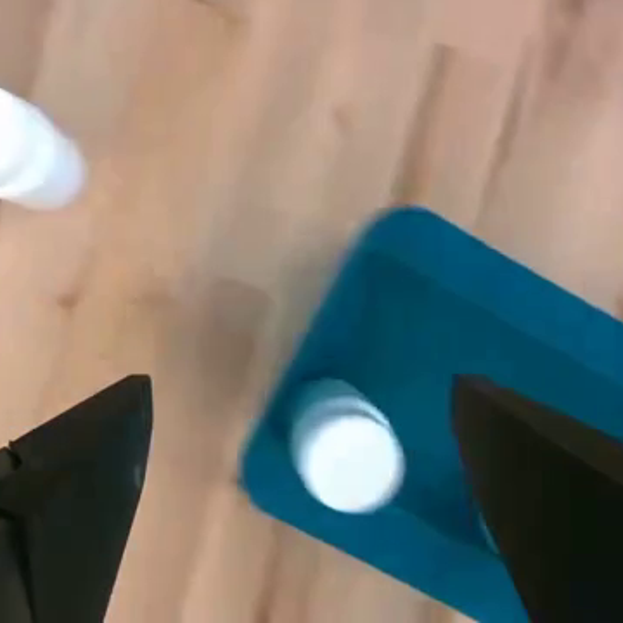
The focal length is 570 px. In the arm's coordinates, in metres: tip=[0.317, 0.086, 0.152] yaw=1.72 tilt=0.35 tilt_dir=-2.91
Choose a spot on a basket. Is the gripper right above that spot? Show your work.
Basket: at (532, 346)
Going straight down, the gripper lands at: (292, 343)
Error right in the image: about 0.116 m
Error up in the image: about -0.001 m
Image right, in the arm's axes = (cos(yaw), sin(yaw)) = (cos(1.72), sin(1.72)) = (-0.149, 0.989)
Image up, in the arm's axes = (-sin(yaw), cos(yaw)) = (-0.989, -0.149)
Move = error right * image right + error up * image up = 0.116 * (-0.149, 0.989) + (-0.001) * (-0.989, -0.149) = (-0.016, 0.115) m
Target = tip + move = (0.317, 0.086) + (-0.016, 0.115) = (0.301, 0.201) m
Distance to move = sqrt((-0.016)^2 + 0.115^2) = 0.116 m
Lined up (within 0.02 m)? 0.116 >= 0.02, so no
